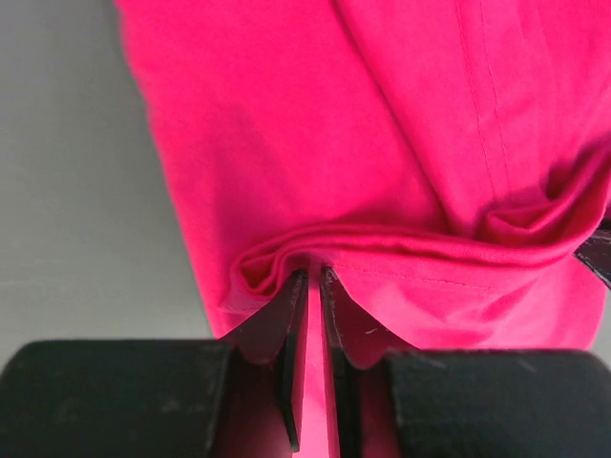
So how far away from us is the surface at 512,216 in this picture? Approx. 5.9 in
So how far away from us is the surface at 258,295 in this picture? Approx. 5.5 in
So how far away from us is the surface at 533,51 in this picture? Approx. 5.1 in
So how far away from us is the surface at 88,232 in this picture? Approx. 4.6 in
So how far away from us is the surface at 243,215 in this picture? Approx. 5.1 in
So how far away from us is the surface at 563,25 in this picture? Approx. 5.2 in
